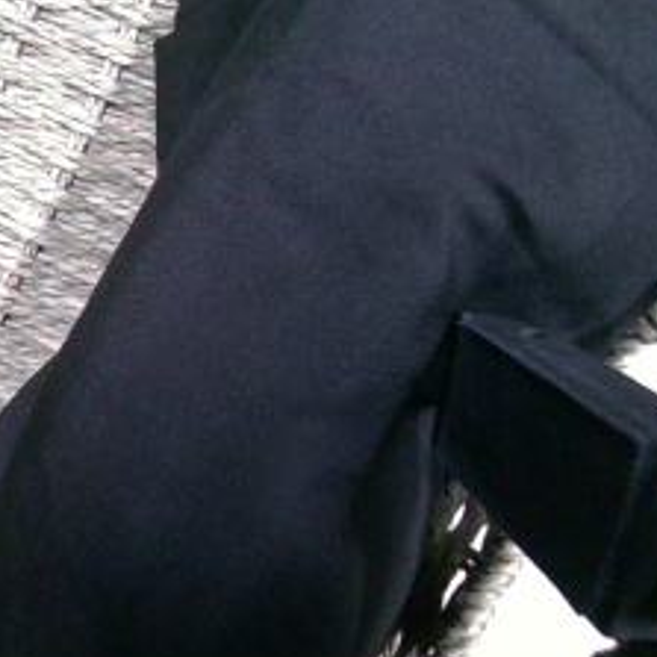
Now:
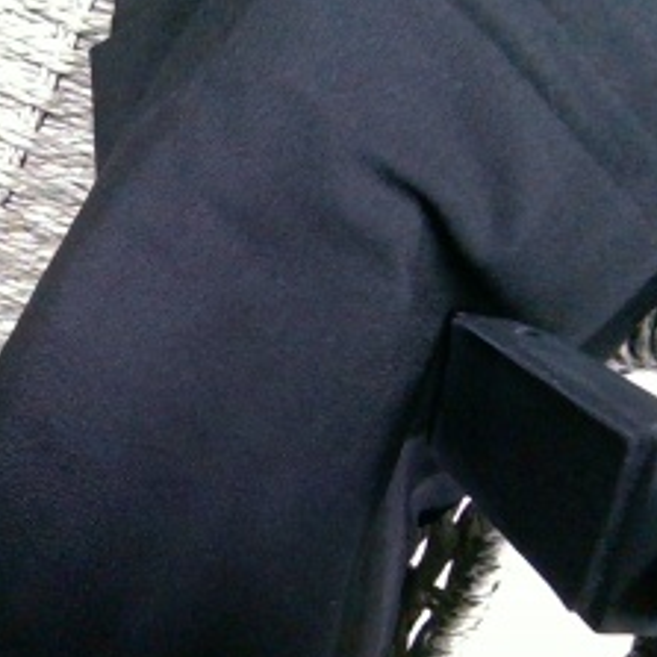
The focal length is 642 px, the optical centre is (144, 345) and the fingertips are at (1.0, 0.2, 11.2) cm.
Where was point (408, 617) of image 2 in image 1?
[443, 576]
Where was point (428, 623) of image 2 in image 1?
[463, 583]
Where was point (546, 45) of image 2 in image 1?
[595, 23]
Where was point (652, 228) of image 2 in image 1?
out of view
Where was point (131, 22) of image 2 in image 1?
[193, 17]
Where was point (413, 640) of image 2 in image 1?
[448, 599]
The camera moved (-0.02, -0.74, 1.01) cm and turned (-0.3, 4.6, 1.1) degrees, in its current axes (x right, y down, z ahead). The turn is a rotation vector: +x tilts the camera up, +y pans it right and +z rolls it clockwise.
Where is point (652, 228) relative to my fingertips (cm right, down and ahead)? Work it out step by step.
In image 1: out of view, so can't triangulate
Estimated depth ≈ 10.7 cm
Right of the camera = (x - centre x) · depth / focal length = (652 - 144) · 10.7 / 642 = 8.5 cm
Down from the camera = (y - centre y) · depth / focal length = (228 - 345) · 10.7 / 642 = -1.9 cm
Offset = (right, down, depth) - fingertips = (8.5, -1.9, 10.7) - (1.0, 0.2, 11.2) = (7.5, -2.1, -0.5) cm
Would closing now pinch that exact spot? no
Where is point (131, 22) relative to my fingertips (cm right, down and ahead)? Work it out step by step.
In image 1: (193, 17)
Lens distortion: small
Corrected for the turn = (193, 17) rotated by (0.3, -4.6, -1.1) degrees = (135, 13)
Shift in y = 13 - 22 = -9 px, too small to triangulate
Estimated depth ≈ 14.1 cm
Right of the camera = (x - centre x) · depth / focal length = (131 - 144) · 14.1 / 642 = -0.3 cm
Down from the camera = (y - centre y) · depth / focal length = (22 - 345) · 14.1 / 642 = -7.1 cm
Offset = (right, down, depth) - fingertips = (-0.3, -7.1, 14.1) - (1.0, 0.2, 11.2) = (-1.3, -7.3, 2.9) cm
Would closing now pinch that exact spot? no
